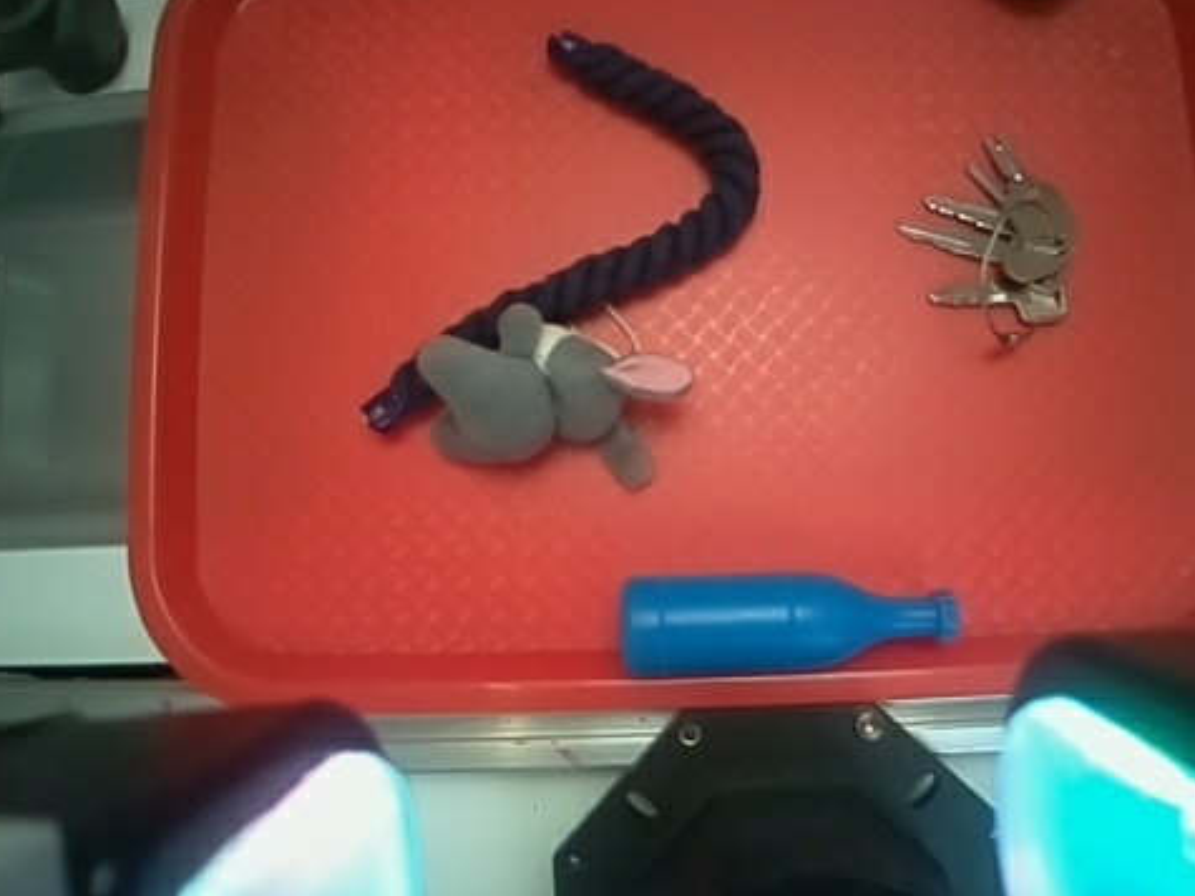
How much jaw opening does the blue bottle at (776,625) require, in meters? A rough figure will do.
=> That'd be about 0.03 meters.
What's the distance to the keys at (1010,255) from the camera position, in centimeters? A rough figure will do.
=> About 30 centimeters from the camera.
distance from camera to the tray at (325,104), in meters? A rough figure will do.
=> 0.31 meters, roughly.
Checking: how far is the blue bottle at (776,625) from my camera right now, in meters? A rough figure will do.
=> Maybe 0.27 meters.
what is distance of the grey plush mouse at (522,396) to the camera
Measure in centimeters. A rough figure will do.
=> I'd estimate 28 centimeters.
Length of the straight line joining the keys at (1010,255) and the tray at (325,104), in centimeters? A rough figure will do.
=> It's about 26 centimeters.
